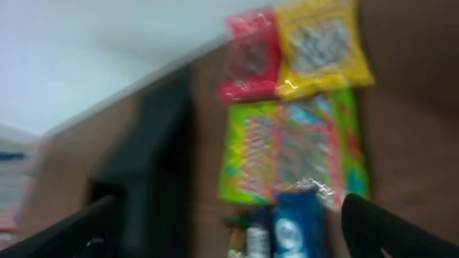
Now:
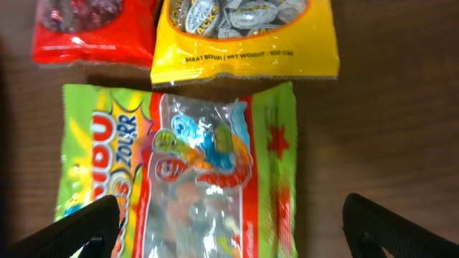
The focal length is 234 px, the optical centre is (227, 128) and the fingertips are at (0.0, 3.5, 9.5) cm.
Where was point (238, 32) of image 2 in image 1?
[317, 66]
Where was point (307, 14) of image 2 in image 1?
[348, 55]
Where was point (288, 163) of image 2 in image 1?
[350, 116]
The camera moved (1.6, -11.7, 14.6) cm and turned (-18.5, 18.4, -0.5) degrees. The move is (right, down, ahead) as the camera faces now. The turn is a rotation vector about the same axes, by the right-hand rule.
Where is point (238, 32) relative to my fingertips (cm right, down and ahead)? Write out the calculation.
In image 1: (317, 66)
Lens distortion: small
With the camera's turn undone = (317, 66) rotated by (18.5, -18.4, 0.5) degrees = (245, -17)
Parallax in y = -17 - 32 = -49 px
Pixels from centre = -17 - 128 = -145 px
Depth = (focal length * move down - pixels from centre * move ahead) / parallax = (234 * (-11.7) - (-145) * 14.6) / (-49) = (-2737.8 - (-2117)) / (-49) = -620.8 / (-49) = 12.7 cm
Right of the camera = (x - centre x) * depth / focal length = (238 - 227) * 12.7 / 234 = 0.6 cm
Down from the camera = (y - centre y) * depth / focal length = (32 - 128) * 12.7 / 234 = -5.2 cm
From the fingertips = (right, down, depth) - fingertips = (0.6, -5.2, 12.7) - (0.0, 3.5, 9.5) = (0.6, -8.7, 3.2) cm
Would the fingertips close on that exact spot? no
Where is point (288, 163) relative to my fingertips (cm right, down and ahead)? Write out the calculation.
In image 1: (350, 116)
Lens distortion: small
With the camera's turn undone = (350, 116) rotated by (18.5, -18.4, 0.5) degrees = (270, 42)
Parallax in y = 42 - 163 = -121 px
Pixels from centre = 42 - 128 = -86 px
Depth = (focal length * move down - pixels from centre * move ahead) / parallax = (234 * (-11.7) - (-86) * 14.6) / (-121) = (-2737.8 - (-1255.6)) / (-121) = -1482.2 / (-121) = 12.2 cm
Right of the camera = (x - centre x) * depth / focal length = (288 - 227) * 12.2 / 234 = 3.2 cm
Down from the camera = (y - centre y) * depth / focal length = (163 - 128) * 12.2 / 234 = 1.8 cm
From the fingertips = (right, down, depth) - fingertips = (3.2, 1.8, 12.2) - (0.0, 3.5, 9.5) = (3.2, -1.7, 2.7) cm
Would the fingertips close on that exact spot? no
